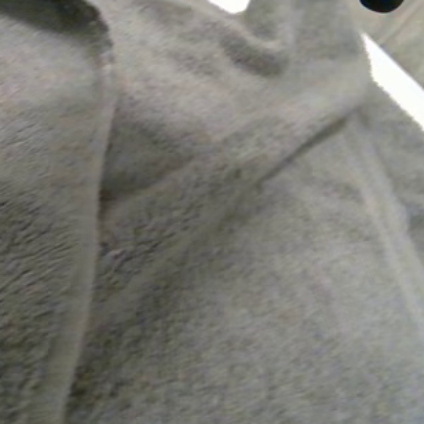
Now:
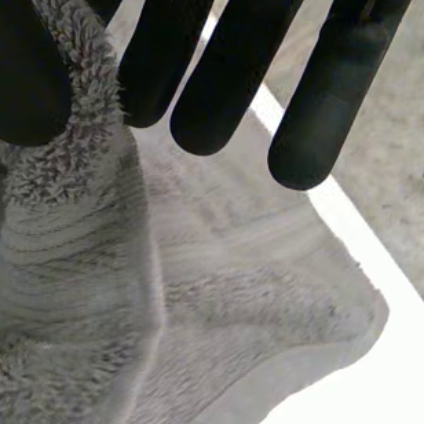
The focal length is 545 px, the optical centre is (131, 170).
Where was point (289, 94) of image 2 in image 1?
[419, 63]
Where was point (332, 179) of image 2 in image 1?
out of view
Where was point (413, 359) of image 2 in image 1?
out of view
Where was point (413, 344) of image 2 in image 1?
out of view
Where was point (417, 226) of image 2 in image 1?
out of view
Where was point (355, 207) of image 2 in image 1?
out of view
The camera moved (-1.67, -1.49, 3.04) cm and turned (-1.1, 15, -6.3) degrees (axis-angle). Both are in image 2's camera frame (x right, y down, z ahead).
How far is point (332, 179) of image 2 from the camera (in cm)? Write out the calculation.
Match in image 1: out of view, so can't triangulate
Estimated depth ≈ 58.9 cm
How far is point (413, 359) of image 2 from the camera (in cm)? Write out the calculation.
Match in image 1: out of view, so can't triangulate
Estimated depth ≈ 39.6 cm
